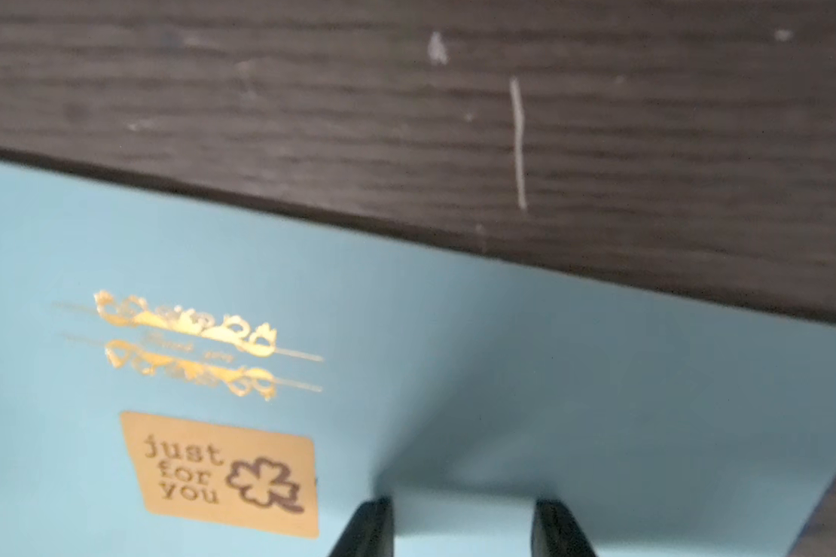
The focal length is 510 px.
(1) As seen by the hand camera, should the hand move up or down to line up on the light blue envelope at 479,386?
Solution: up
